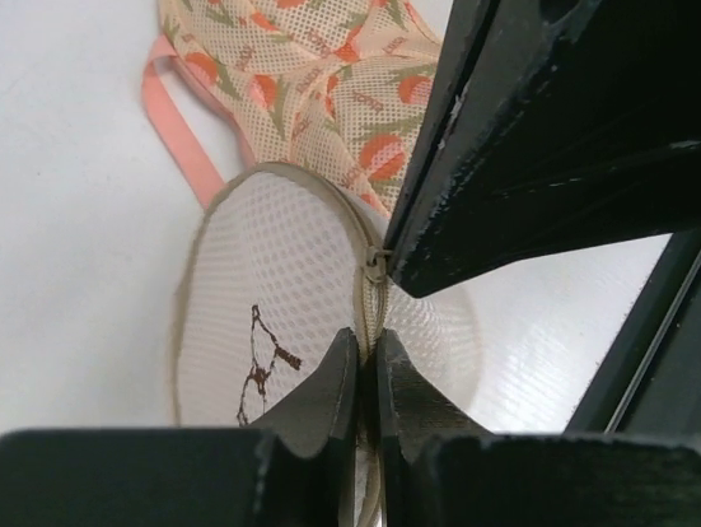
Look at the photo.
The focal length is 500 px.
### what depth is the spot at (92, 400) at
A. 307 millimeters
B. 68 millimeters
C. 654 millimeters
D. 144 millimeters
A

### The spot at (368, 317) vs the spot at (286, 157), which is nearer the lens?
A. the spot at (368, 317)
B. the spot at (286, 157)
A

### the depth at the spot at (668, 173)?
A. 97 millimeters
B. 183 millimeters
A

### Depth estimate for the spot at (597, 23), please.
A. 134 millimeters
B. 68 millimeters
B

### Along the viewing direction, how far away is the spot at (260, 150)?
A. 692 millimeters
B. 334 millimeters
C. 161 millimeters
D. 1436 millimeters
B

